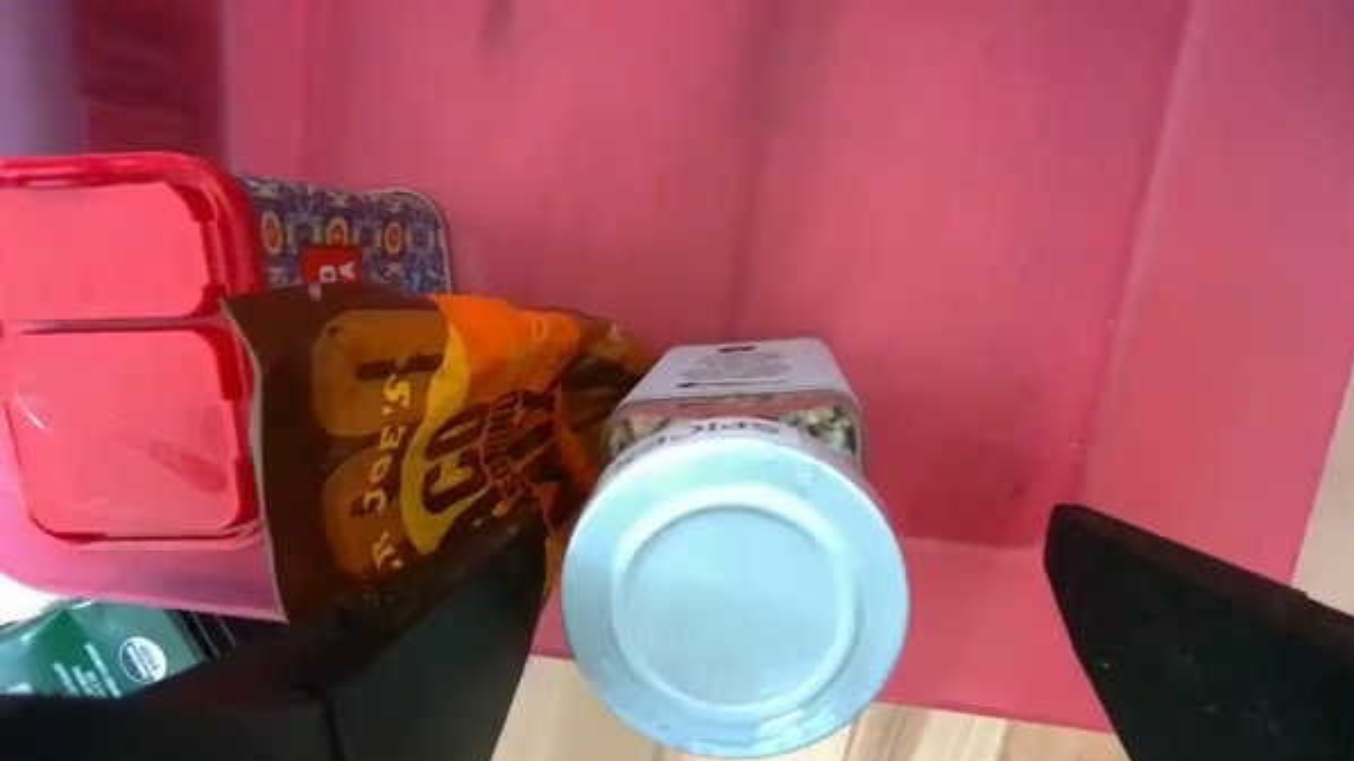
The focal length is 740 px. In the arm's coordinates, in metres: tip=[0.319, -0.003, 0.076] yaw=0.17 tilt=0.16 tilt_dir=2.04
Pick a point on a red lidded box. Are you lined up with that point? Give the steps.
Red lidded box: at (114, 368)
Spot straight below the gripper: (798, 535)
Error right in the picture ≈ -0.108 m
Error up in the picture ≈ 0.025 m
Picture right, in the arm's axes = (cos(yaw), sin(yaw)) = (cos(0.17), sin(0.17)) = (0.986, 0.169)
Picture up, in the arm's axes = (-sin(yaw), cos(yaw)) = (-0.169, 0.986)
Move = error right × picture right + error up × picture up = -0.108 × (0.986, 0.169) + 0.025 × (-0.169, 0.986) = (-0.111, 0.006) m
Goal = tip + move = (0.319, -0.003) + (-0.111, 0.006) = (0.208, 0.003) m
Distance to move = √((-0.111)² + 0.006²) = 0.111 m
Lined up (within 0.02 m)? 0.111 ≥ 0.02, so no
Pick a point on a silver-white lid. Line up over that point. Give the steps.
Silver-white lid: at (730, 587)
Spot straight below the gripper: (798, 535)
Error right in the picture ≈ -0.009 m
Error up in the picture ≈ 0.002 m
Picture right, in the arm's axes = (cos(yaw), sin(yaw)) = (cos(0.17), sin(0.17)) = (0.986, 0.169)
Picture up, in the arm's axes = (-sin(yaw), cos(yaw)) = (-0.169, 0.986)
Move = error right × picture right + error up × picture up = -0.009 × (0.986, 0.169) + 0.002 × (-0.169, 0.986) = (-0.009, 0.000) m
Goal = tip + move = (0.319, -0.003) + (-0.009, 0.000) = (0.310, -0.003) m
Distance to move = √((-0.009)² + 0.000²) = 0.009 m
Lined up already (within 0.02 m)? 0.009 < 0.02, so yes
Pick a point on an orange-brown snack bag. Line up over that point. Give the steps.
Orange-brown snack bag: at (433, 435)
Spot straight below the gripper: (798, 535)
Error right in the picture ≈ -0.054 m
Error up in the picture ≈ 0.015 m
Picture right, in the arm's axes = (cos(yaw), sin(yaw)) = (cos(0.17), sin(0.17)) = (0.986, 0.169)
Picture up, in the arm's axes = (-sin(yaw), cos(yaw)) = (-0.169, 0.986)
Move = error right × picture right + error up × picture up = -0.054 × (0.986, 0.169) + 0.015 × (-0.169, 0.986) = (-0.056, 0.006) m
Goal = tip + move = (0.319, -0.003) + (-0.056, 0.006) = (0.263, 0.003) m
Distance to move = √((-0.056)² + 0.006²) = 0.056 m
Lined up already (within 0.02 m)? 0.056 ≥ 0.02, so no
